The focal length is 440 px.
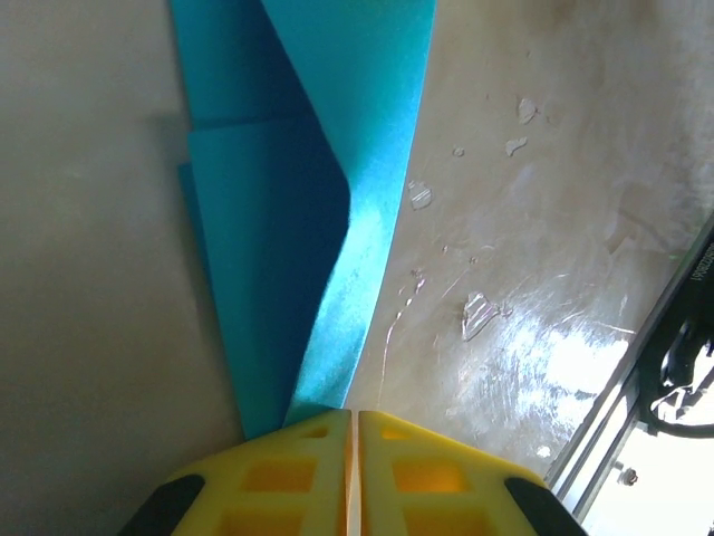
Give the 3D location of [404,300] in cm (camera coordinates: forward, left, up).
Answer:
(10.2, -1.3, -0.7)

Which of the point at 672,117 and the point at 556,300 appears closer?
the point at 556,300

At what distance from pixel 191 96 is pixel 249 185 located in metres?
0.01

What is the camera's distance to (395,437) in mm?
79

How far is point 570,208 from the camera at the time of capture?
149 millimetres

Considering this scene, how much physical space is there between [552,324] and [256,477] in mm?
125

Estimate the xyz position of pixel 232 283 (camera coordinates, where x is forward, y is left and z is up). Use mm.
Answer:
(70, 19, -2)

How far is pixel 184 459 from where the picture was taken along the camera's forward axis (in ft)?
0.24

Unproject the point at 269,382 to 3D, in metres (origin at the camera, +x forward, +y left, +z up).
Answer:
(0.078, 0.014, -0.020)

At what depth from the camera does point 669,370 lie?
0.25 meters

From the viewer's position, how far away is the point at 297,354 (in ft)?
0.26

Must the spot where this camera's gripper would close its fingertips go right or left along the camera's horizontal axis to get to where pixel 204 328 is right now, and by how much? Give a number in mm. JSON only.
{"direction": "left", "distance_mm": 24}

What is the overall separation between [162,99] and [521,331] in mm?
124

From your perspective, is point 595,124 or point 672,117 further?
point 672,117

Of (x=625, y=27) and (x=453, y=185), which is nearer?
(x=453, y=185)

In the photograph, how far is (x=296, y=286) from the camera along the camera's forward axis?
0.08 metres

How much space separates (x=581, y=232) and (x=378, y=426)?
0.388 ft

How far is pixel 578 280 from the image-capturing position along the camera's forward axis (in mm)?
165

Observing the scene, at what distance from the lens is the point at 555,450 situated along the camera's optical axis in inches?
7.21

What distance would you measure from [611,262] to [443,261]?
11.7 centimetres

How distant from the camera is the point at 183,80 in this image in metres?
0.06

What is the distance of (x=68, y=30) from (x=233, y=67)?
0.068ft

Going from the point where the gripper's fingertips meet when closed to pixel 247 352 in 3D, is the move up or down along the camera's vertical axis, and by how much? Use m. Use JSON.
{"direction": "up", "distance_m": 0.021}

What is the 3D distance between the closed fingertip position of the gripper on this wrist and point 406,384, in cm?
2.1

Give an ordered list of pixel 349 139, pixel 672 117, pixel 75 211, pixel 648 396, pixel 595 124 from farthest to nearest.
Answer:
1. pixel 648 396
2. pixel 672 117
3. pixel 595 124
4. pixel 349 139
5. pixel 75 211

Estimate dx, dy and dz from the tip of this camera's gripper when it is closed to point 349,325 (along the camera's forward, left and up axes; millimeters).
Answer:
(-7, 1, 24)

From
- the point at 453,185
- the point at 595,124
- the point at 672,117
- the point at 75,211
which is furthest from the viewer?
the point at 672,117
